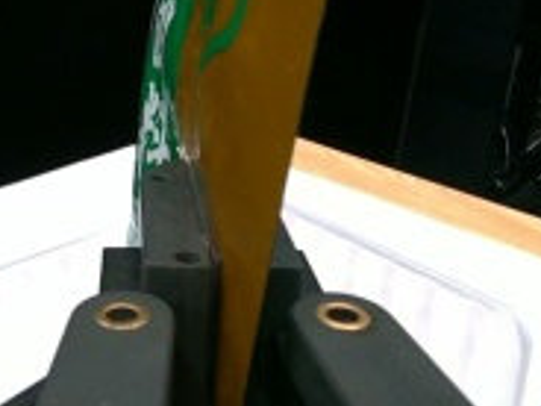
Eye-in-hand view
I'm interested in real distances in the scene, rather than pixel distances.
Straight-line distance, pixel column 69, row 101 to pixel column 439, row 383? Close to 118.0 centimeters.
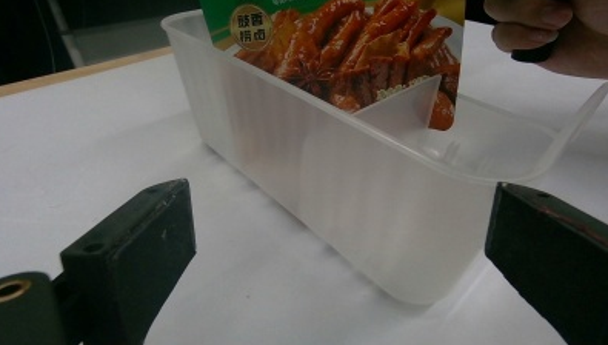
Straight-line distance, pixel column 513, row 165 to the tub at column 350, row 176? Close to 13.6 centimeters.
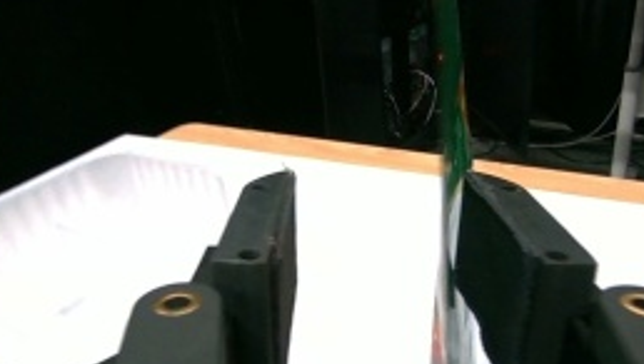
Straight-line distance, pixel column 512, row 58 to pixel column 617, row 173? Close to 46.7 centimeters.
